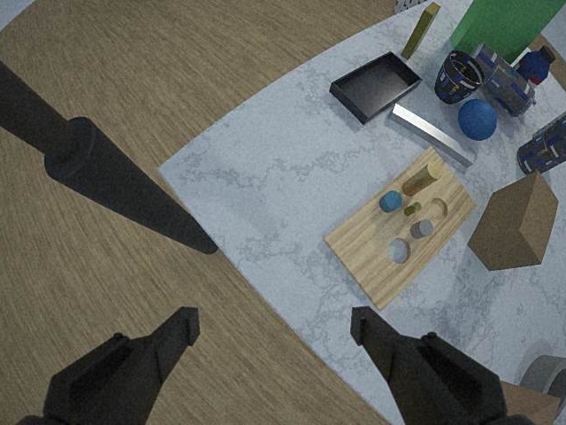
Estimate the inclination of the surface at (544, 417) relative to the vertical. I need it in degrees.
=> 90°
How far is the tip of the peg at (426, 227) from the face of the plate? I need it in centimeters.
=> 2 centimeters
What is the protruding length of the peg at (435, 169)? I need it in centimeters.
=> 6 centimeters
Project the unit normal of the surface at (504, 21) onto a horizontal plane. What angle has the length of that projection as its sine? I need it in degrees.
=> 90°
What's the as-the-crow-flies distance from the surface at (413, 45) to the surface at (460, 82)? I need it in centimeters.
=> 9 centimeters
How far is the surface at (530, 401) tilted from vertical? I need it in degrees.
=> 0°
